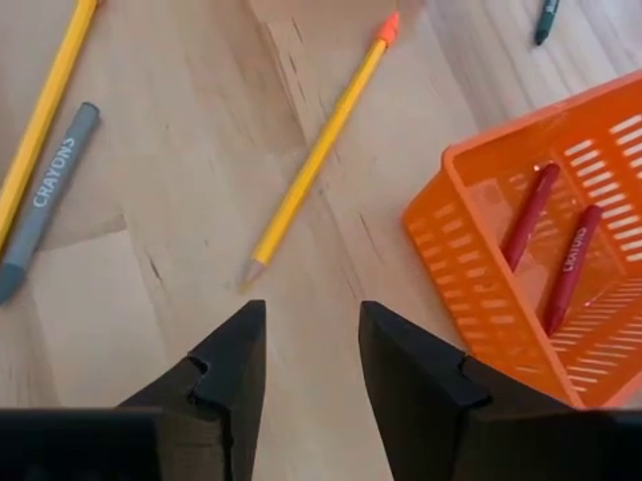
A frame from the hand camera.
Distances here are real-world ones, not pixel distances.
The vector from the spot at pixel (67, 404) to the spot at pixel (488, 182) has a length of 230 mm.
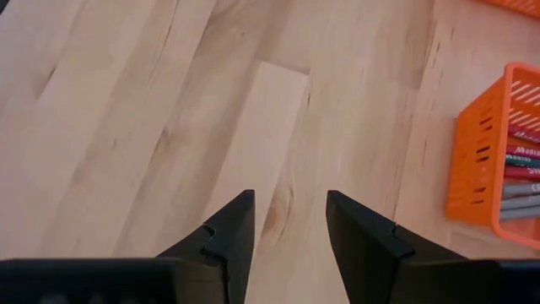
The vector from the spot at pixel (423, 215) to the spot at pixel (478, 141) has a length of 65 mm.
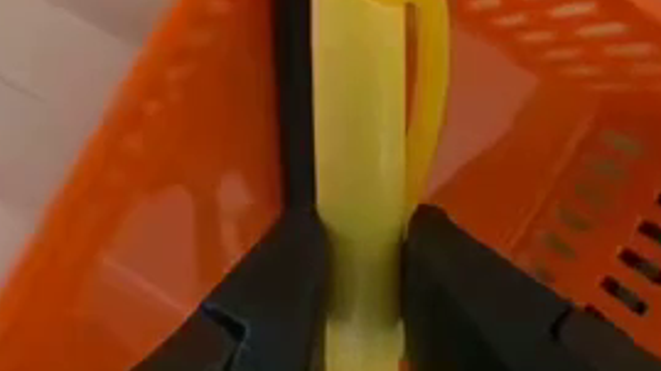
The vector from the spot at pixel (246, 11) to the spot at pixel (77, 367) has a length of 91 mm.
